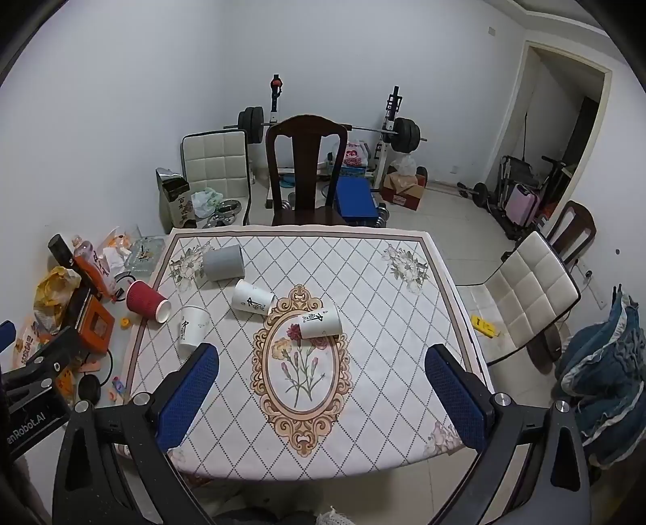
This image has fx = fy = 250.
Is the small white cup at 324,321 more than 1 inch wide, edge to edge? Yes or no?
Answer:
Yes.
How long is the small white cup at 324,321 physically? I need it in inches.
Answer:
3.4
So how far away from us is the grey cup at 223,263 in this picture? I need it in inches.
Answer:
23.2
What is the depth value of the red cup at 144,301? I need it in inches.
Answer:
19.4
